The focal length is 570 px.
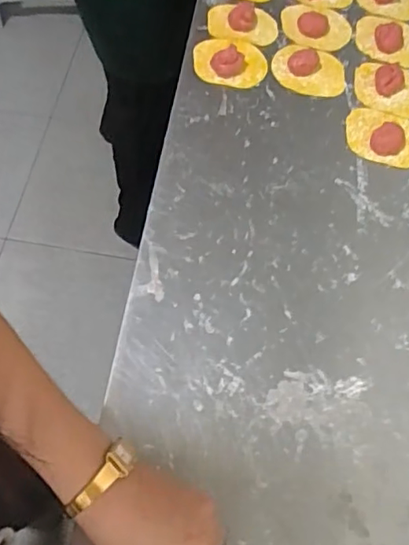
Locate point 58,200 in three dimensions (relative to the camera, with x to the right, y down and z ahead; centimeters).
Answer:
(-38.5, -18.9, 147.4)

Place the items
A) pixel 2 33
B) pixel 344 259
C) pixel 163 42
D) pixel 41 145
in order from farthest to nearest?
pixel 2 33, pixel 41 145, pixel 163 42, pixel 344 259

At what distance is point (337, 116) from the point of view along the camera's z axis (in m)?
0.626

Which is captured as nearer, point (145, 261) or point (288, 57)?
point (145, 261)

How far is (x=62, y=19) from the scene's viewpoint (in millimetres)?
1596

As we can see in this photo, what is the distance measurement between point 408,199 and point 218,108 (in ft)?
0.746

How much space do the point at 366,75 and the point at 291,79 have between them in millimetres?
88

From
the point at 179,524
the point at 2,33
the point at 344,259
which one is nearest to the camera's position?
the point at 179,524

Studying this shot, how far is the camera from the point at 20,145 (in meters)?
1.509

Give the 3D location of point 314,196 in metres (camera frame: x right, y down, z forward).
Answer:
(0.114, -0.079, 0.582)

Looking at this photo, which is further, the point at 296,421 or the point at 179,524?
the point at 296,421

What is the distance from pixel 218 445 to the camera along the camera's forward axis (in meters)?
0.480

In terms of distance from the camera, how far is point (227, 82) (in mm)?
639

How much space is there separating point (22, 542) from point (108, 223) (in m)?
0.698

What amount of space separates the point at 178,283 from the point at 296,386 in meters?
0.140

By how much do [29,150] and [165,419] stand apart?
120.8cm

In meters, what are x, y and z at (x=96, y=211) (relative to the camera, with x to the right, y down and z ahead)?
(-0.278, -0.158, 1.439)

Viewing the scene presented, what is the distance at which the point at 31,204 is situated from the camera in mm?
1478

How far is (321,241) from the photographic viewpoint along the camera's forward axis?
0.559 m

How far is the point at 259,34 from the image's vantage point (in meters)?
0.666

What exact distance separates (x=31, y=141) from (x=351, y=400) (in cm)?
127.0

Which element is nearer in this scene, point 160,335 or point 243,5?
point 160,335

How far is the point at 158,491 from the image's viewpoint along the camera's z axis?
393mm
